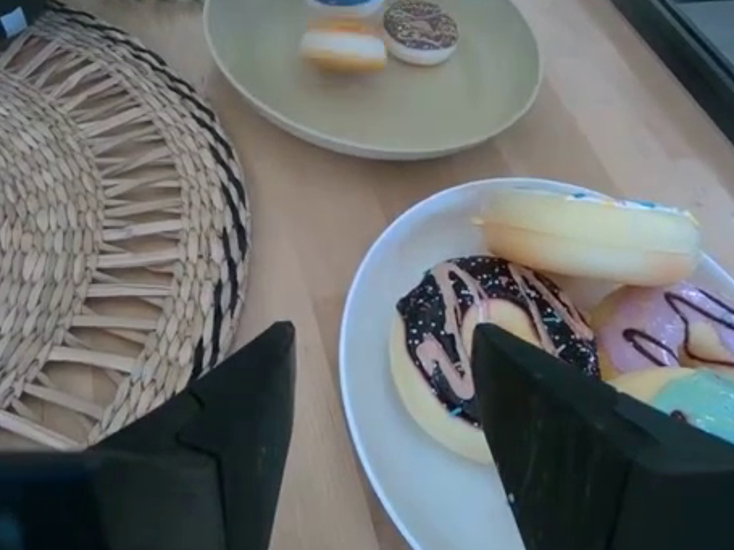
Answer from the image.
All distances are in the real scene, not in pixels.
1. Quick check: how far is pixel column 391, row 489 from pixel column 599, row 525?
127 mm
2. How far is pixel column 639, row 10 from where the picture was taken?
391 mm
3. how far pixel column 37, row 384 from pixel column 549, row 113
306 mm
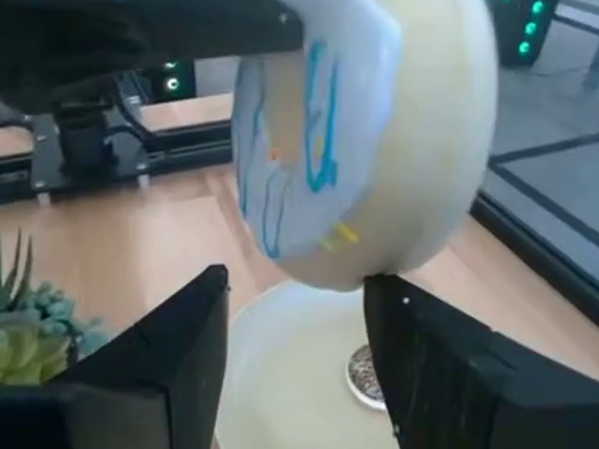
4. Quick check: how far is pixel column 83, row 264 from pixel column 394, row 407?
398 mm
5. How far is pixel column 83, row 264 from where the picture was taken?
431 mm
6. how far pixel column 574, row 11 from pixel column 455, row 337
4006 mm
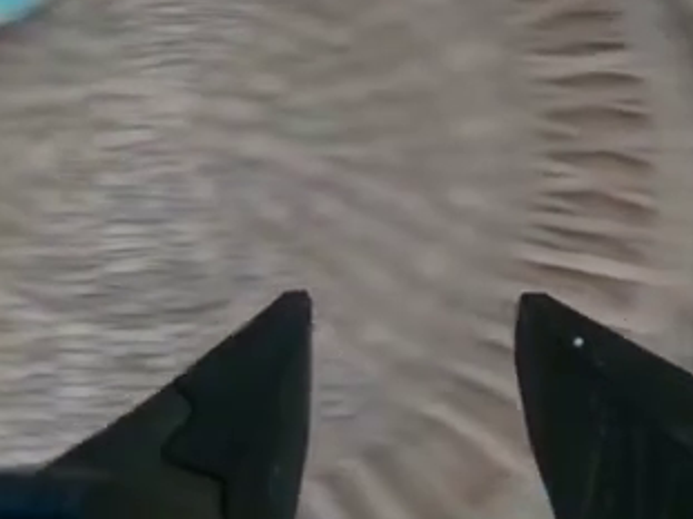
7. Quick check: how far is pixel column 362, row 168 from pixel column 203, row 397?
166 mm
8. How far is pixel column 464, row 112 from where the picture was taken?
238 mm
9. how far pixel column 464, row 112 from pixel column 241, row 275
90 mm
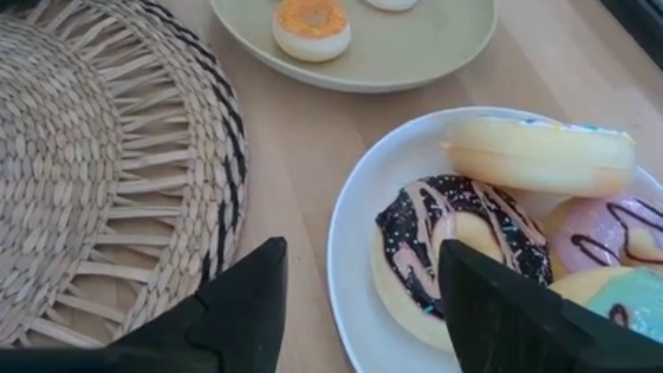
10. Quick check: how far is pixel column 529, row 151 from pixel column 393, row 372?
109 mm
11. How far is pixel column 452, row 31 from where the picture was taken?
312 mm
12. how far pixel column 445, row 271 from pixel column 233, row 42
236 mm
